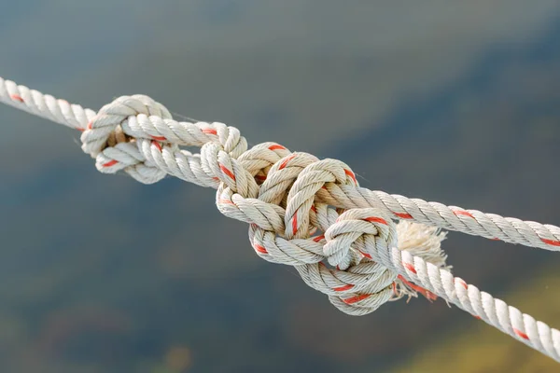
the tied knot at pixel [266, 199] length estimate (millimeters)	175
